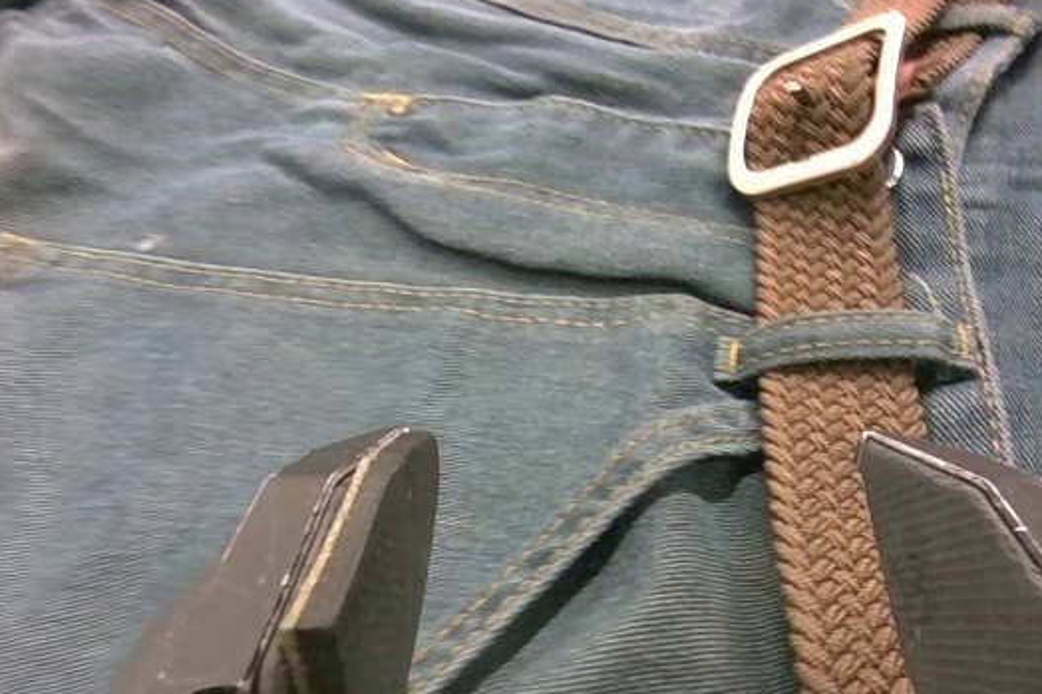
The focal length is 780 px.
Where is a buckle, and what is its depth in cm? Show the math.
Location: (836, 162)
Opposite edges: (731, 146), (895, 80)
Apparent size = √((895 - 731)² + (146 - 80)²) = 177 px
Physical size ≈ 3.7 cm
Depth = focal length × physical size / apparent size = 780 × 3.7 / 177 = 16.3 cm
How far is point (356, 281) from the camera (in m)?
0.179
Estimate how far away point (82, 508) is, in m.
0.146
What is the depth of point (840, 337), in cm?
14.2
